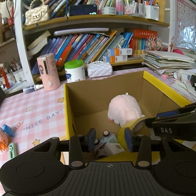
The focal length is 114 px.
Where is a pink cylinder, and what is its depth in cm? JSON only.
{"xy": [48, 71], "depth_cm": 42.9}
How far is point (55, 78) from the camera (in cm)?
47.3
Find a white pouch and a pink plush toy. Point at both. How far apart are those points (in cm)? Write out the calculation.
White pouch: at (99, 69), depth ≈ 54.3 cm
Pink plush toy: at (124, 109), depth ≈ 27.0 cm
Gap across the image ≈ 19.9 cm
Depth gap = 54.3 − 27.0 = 27.3 cm
Straight-line distance = √(gap across the image² + depth gap²) = √(19.9² + 27.3²) = 33.8 cm
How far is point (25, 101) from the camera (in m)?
0.41
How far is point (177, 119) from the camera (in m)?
0.12
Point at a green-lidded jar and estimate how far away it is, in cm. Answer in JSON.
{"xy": [74, 71], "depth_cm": 47.1}
